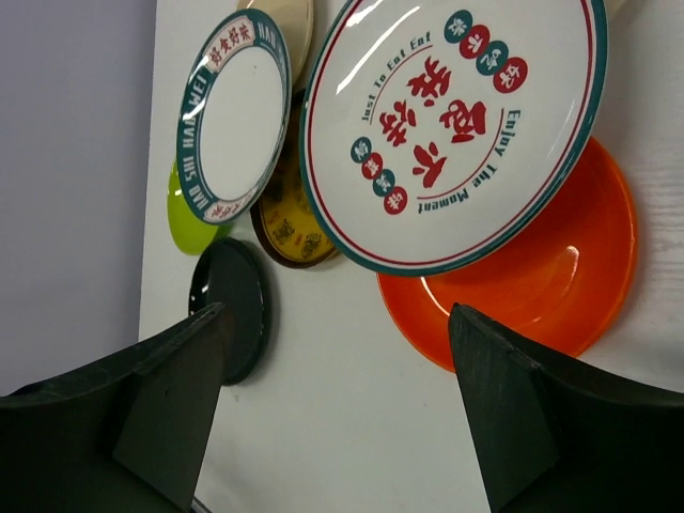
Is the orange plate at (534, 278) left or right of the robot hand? right
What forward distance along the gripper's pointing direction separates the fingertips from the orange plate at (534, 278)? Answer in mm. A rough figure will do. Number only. 56
